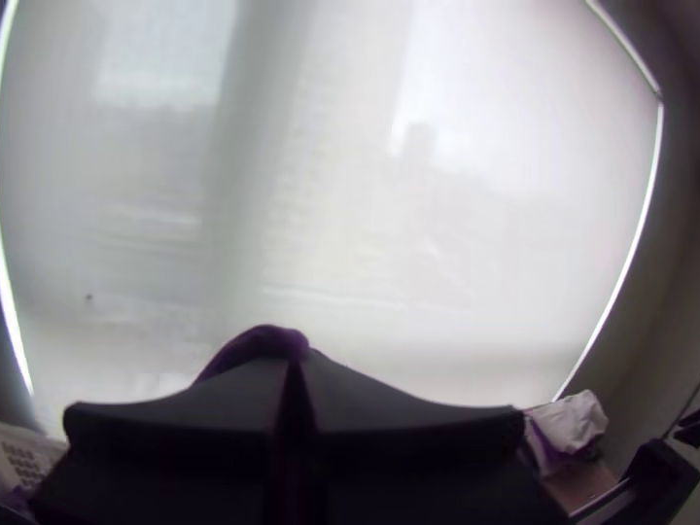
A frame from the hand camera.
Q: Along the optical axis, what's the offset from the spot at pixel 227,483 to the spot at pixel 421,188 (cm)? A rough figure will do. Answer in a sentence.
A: With the spot at pixel 227,483 set to zero depth, the spot at pixel 421,188 sits at 59 centimetres.
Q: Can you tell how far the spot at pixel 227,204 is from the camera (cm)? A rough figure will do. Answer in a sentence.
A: In this image, the depth of the spot at pixel 227,204 is roughly 53 centimetres.
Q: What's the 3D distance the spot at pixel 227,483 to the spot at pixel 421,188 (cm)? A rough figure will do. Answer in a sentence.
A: The actual distance between the spot at pixel 227,483 and the spot at pixel 421,188 is close to 63 centimetres.
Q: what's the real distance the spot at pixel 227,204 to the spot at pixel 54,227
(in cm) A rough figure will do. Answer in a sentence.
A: Measured in 3D, the distance from the spot at pixel 227,204 to the spot at pixel 54,227 is 35 centimetres.
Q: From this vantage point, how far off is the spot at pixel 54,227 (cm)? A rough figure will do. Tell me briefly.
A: The spot at pixel 54,227 sits 44 centimetres from the camera.
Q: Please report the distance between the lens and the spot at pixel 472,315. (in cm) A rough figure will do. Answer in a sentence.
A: The distance between the lens and the spot at pixel 472,315 is 79 centimetres.
